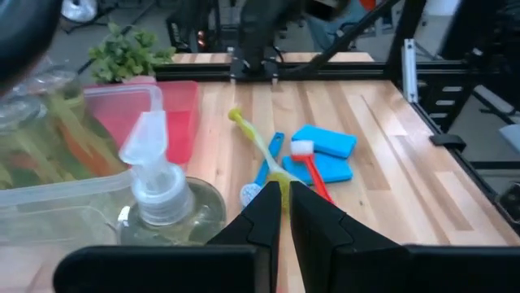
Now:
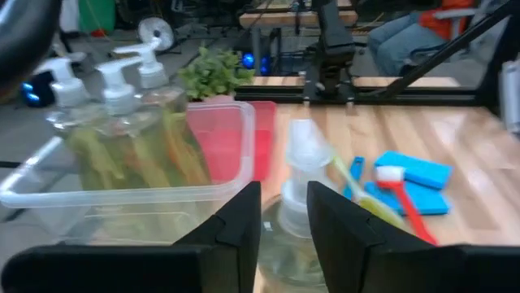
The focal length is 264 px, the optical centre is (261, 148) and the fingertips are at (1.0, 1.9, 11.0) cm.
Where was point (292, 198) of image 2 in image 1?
[144, 192]
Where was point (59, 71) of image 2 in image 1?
out of view
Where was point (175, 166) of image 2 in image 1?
[77, 157]
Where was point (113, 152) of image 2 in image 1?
out of view
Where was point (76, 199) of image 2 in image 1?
out of view
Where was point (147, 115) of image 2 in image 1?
[24, 106]
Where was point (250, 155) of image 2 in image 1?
[162, 139]
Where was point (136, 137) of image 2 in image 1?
[14, 131]
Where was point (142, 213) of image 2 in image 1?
[40, 211]
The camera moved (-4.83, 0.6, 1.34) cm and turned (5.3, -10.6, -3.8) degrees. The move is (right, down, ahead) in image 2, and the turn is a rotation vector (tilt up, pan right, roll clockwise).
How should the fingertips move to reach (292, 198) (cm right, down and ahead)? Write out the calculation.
In image 1: (144, 192)
Lens distortion: small
Corrected for the turn = (144, 192) rotated by (-5.3, 10.6, 3.8) degrees = (194, 208)
Shift in x = 194 - 292 = -98 px
Pixels from centre = 194 - 261 = -67 px
Depth = (focal length · move right - pixels from centre · move ahead) / shift = (264 · (-4.83) - (-67) · 1.34) / (-98) = (-1275.12 - (-89.78)) / (-98) = -1185.34 / (-98) = 12.1 cm
Right of the camera = (x - centre x) · depth / focal length = (292 - 261) · 12.1 / 264 = 1.4 cm
Down from the camera = (y - centre y) · depth / focal length = (198 - 148) · 12.1 / 264 = 2.3 cm
From the fingertips = (right, down, depth) - fingertips = (1.4, 2.3, 12.1) - (1.0, 1.9, 11.0) = (0.4, 0.4, 1.1) cm
If I closed now, would that point be between the fingertips? maybe
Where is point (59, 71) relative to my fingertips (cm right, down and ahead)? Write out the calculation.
In image 1: out of view, so can't triangulate
Depth by eye ≈ 24.5 cm
Right of the camera ≈ -19.0 cm
Down from the camera ≈ -7.3 cm
From the fingertips = (right, down, depth) - fingertips = (-19.0, -7.3, 24.5) - (1.0, 1.9, 11.0) = (-20.0, -9.2, 13.5) cm
If I closed now, would that point be between the fingertips? no
